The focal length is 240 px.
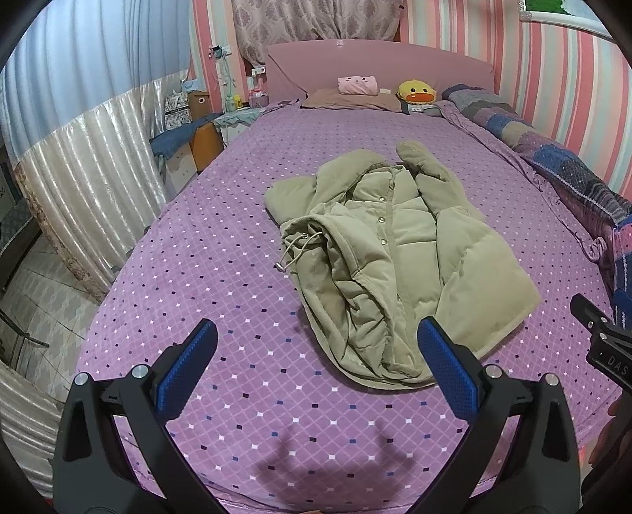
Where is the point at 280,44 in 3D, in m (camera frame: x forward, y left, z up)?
(1.401, 0.274, 1.660)

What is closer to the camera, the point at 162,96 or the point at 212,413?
the point at 212,413

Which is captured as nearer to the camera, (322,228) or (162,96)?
(322,228)

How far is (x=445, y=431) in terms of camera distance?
0.745 feet

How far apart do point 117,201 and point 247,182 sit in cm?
100.7

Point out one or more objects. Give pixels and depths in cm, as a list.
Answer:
- purple dotted bed [205, 245]: 52.1 cm
- cluttered bedside stand [205, 130]: 165.3 cm
- beige padded jacket [399, 253]: 42.3 cm
- drawcord [296, 247]: 28.3 cm

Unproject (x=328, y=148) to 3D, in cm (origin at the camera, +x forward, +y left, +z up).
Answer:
(88.6, -5.2, 40.6)

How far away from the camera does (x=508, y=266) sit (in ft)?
0.967

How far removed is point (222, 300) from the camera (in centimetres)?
41.8

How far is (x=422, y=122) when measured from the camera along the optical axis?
1.179 m

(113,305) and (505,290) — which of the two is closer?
(505,290)

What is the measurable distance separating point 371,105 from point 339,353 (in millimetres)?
1612

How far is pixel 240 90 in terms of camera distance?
5.767 feet

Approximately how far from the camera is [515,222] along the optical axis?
1.748 ft

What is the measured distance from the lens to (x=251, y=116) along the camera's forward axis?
1648mm

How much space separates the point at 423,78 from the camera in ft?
4.567

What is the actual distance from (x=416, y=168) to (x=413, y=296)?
436mm

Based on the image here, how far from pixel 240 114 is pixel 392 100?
1.172 m
